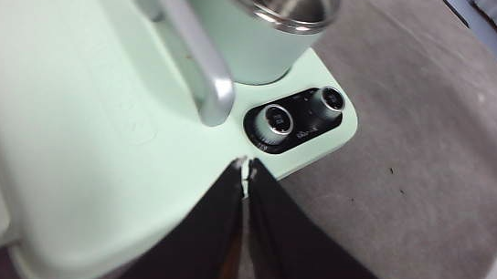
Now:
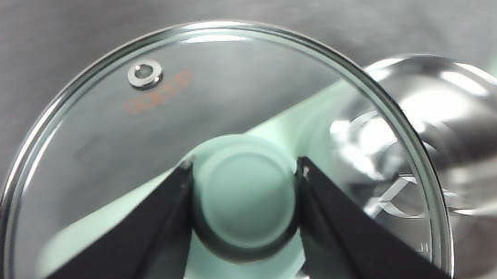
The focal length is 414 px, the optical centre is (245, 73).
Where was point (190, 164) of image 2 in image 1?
moved
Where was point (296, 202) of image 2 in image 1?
on the gripper
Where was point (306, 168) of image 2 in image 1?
on the gripper
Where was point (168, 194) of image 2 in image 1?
on the gripper
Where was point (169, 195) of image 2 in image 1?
on the gripper
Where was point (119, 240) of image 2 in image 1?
on the gripper
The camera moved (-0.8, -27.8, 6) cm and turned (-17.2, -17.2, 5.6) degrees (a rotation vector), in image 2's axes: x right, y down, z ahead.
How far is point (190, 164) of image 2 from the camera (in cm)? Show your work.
Match in image 1: it moved, so can't triangulate
Depth ≈ 11.7 cm
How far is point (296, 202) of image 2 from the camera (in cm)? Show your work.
Match in image 1: it moves with the camera, so can't triangulate
Depth ≈ 10.7 cm
